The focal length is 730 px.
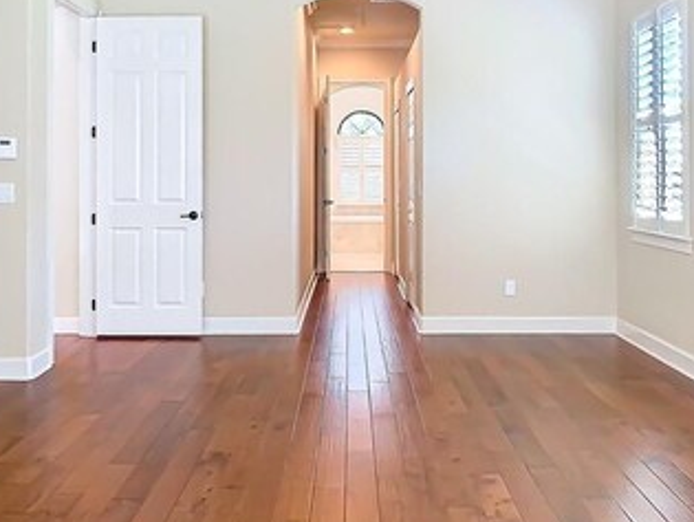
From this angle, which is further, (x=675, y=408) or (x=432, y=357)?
(x=432, y=357)

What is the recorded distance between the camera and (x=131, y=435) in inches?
139

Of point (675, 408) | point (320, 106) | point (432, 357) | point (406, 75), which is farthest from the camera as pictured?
point (320, 106)

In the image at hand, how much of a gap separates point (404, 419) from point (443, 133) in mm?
2688

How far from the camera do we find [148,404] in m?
4.00

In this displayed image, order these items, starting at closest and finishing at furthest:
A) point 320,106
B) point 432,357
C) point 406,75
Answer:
point 432,357
point 406,75
point 320,106

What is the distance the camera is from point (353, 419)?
372 centimetres

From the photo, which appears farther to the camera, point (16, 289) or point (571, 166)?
point (571, 166)

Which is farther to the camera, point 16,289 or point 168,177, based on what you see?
point 168,177

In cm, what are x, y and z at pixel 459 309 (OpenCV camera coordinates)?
(89, 37, 578)

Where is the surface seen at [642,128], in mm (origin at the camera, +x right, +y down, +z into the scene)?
(2111, -952, 5123)

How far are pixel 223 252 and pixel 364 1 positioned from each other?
10.3 ft

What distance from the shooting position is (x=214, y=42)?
220 inches

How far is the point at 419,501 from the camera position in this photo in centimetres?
277

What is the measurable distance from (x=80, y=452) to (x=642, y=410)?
8.98ft

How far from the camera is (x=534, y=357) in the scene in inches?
196

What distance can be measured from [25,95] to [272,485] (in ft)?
9.47

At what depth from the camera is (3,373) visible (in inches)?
178

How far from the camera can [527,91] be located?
5611 millimetres

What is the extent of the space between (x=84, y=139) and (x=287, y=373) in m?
2.47

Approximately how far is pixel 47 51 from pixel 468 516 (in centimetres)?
377

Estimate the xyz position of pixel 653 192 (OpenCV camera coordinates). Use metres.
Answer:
(2.11, -0.48, 4.97)

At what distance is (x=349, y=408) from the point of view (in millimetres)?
3905
